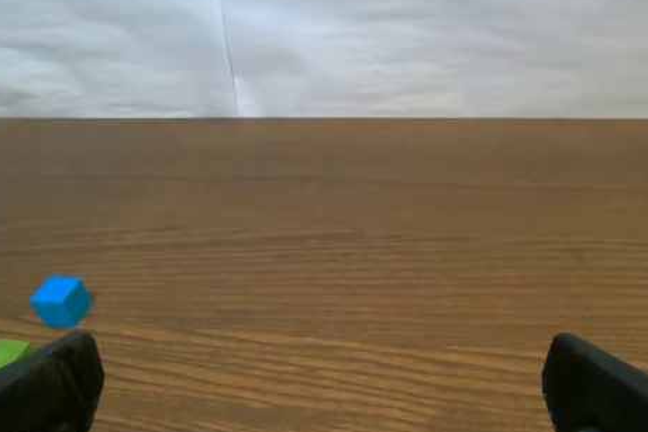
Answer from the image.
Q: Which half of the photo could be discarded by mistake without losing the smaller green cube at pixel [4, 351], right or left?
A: Right
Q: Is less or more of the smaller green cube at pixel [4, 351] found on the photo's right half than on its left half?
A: Less
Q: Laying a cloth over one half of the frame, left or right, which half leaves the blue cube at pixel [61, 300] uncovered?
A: Right
